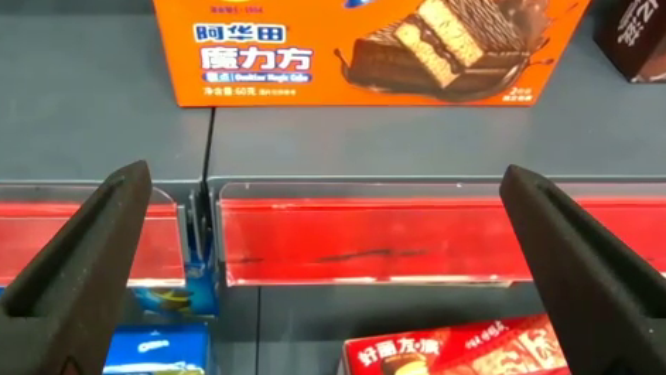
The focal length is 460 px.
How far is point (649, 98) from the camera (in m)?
0.222
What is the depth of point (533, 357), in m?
0.424
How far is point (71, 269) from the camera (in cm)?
8.3
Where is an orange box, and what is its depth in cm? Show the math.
Location: (365, 21)
Edge pixels: (160, 21), (577, 21)
Size in pixels = 577 - 160 = 417 px
Real size: about 16.6 cm
Distance from the camera = focal length * real size / size in pixels = 460 * 16.6 / 417 = 18.3 cm
